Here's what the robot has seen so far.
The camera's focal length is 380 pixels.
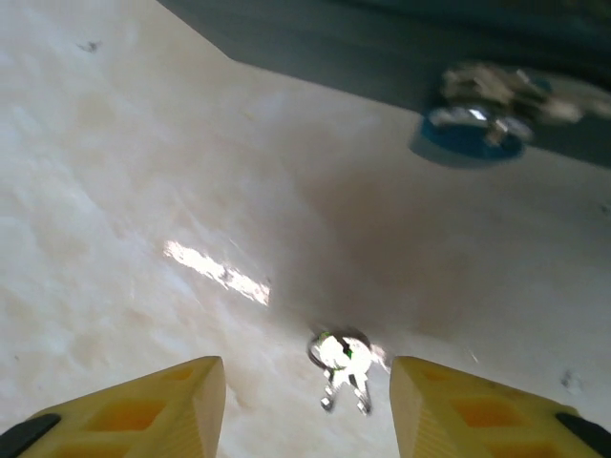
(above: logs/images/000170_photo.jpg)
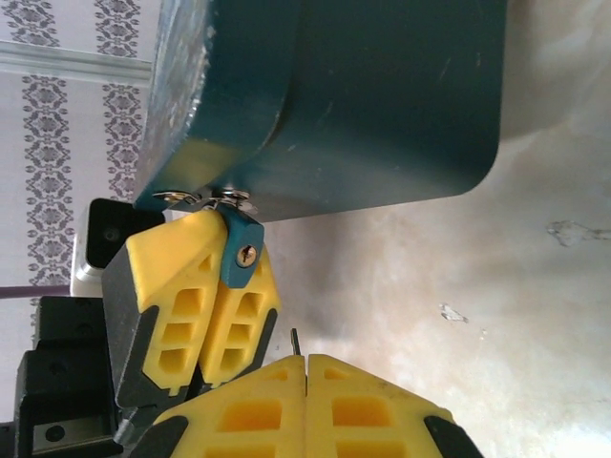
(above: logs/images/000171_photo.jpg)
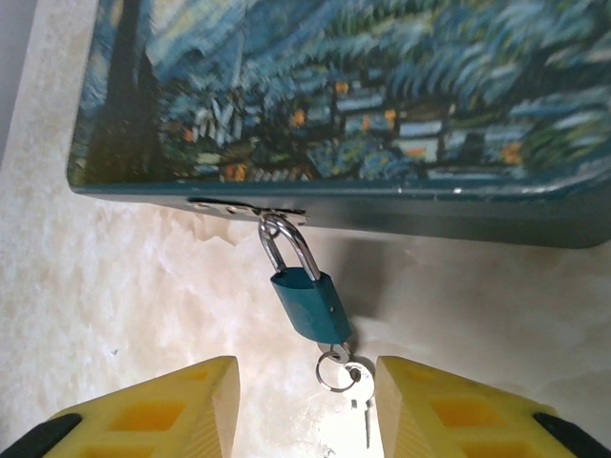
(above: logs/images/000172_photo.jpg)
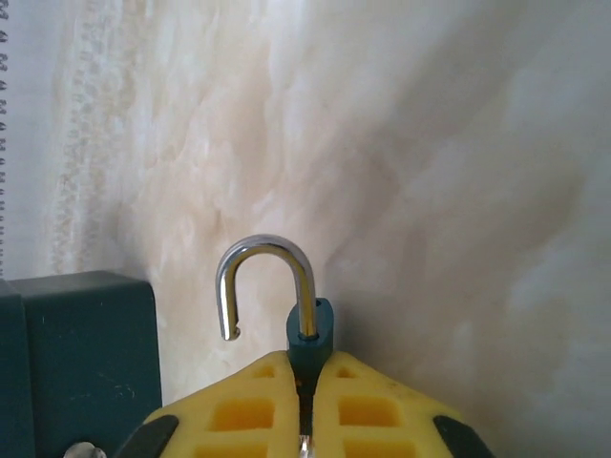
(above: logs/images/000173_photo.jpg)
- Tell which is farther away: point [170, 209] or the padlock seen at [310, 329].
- point [170, 209]
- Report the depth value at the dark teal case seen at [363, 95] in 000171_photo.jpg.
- 7.5cm
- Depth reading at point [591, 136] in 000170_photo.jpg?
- 10.7cm
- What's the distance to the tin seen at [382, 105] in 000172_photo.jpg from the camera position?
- 6.0cm
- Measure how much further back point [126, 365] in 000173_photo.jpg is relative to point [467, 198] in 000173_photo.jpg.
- 12.0cm
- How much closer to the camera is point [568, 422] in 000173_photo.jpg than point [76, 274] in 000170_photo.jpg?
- 8.0cm
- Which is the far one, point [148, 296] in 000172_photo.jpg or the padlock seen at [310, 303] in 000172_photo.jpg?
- point [148, 296] in 000172_photo.jpg
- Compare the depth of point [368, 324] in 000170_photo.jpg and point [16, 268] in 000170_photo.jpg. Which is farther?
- point [16, 268] in 000170_photo.jpg
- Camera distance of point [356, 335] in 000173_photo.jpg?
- 10.2cm
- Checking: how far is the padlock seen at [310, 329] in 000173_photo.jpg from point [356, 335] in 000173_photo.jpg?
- 2.0cm
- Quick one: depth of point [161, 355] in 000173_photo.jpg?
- 21.0cm
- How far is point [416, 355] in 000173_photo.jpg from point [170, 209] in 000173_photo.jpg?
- 14.4cm
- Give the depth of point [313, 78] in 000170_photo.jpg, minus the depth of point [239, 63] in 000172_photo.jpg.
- 3.4cm
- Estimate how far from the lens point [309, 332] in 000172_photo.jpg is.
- 13.0cm
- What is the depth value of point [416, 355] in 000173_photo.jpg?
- 8.8cm
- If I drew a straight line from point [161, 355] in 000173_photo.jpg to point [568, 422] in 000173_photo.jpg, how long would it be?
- 19.5cm
